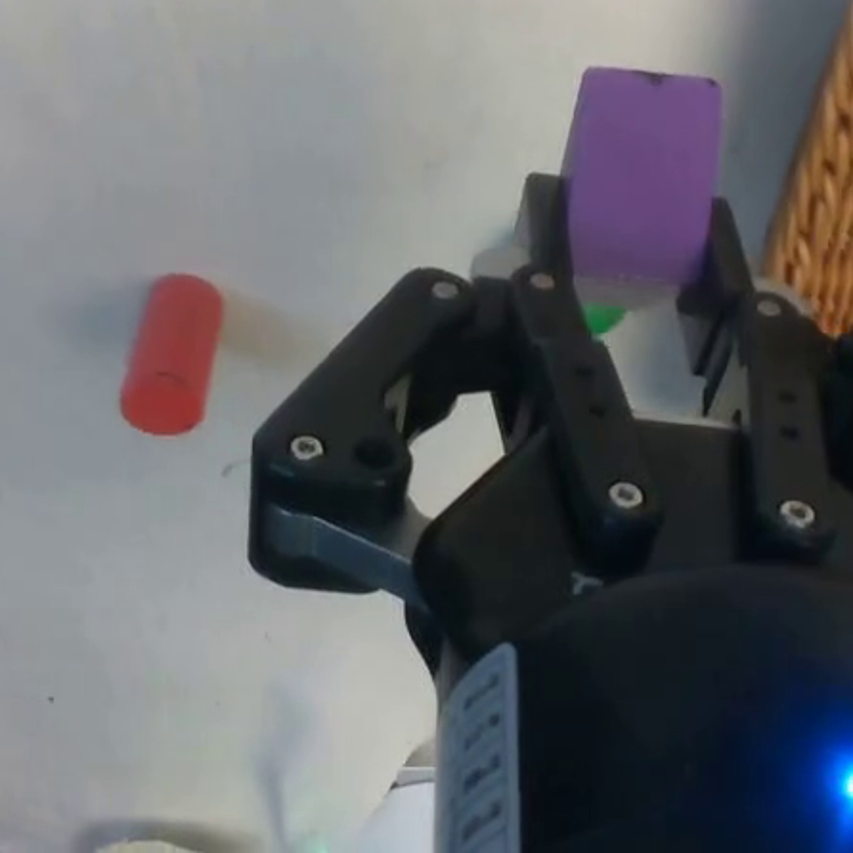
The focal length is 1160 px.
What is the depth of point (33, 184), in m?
0.413
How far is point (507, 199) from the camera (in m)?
0.419
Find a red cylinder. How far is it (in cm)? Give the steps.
Position in the image: (165, 393)
Edges: (134, 347), (212, 363)
Apparent span = √((212 - 134)² + (363 - 347)²) = 80 px
Actual span ≈ 2.7 cm
Distance from the camera = focal length · actual span / apparent span = 1160 · 2.7 / 80 = 39.1 cm
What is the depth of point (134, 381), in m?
0.399
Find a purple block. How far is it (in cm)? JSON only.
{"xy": [645, 213], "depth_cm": 22.3}
